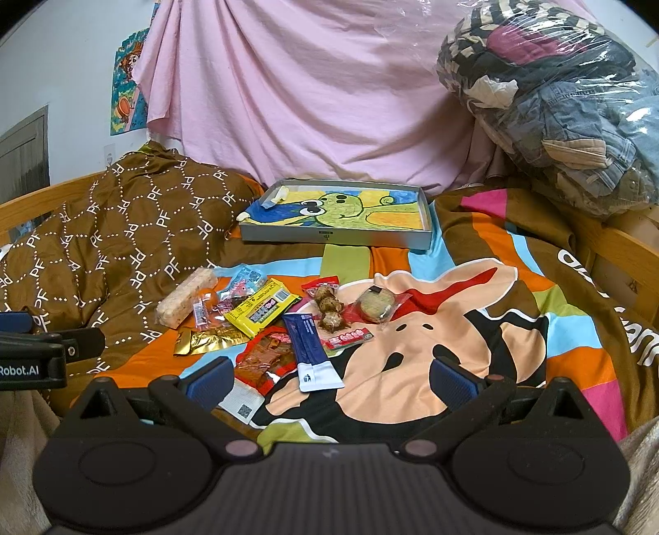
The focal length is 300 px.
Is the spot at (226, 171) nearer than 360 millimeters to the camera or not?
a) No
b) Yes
a)
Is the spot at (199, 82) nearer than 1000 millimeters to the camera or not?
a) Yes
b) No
a)
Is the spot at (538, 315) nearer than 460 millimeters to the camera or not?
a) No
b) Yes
b)
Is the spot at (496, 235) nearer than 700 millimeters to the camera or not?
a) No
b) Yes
b)
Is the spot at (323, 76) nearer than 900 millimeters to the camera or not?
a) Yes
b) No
a)
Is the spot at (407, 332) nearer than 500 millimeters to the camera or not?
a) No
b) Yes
b)
